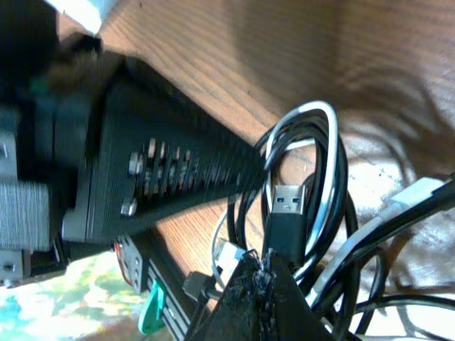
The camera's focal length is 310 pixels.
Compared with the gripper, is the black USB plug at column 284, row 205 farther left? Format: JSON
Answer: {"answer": false}
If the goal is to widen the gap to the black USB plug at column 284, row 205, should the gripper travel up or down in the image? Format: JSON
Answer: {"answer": "down"}
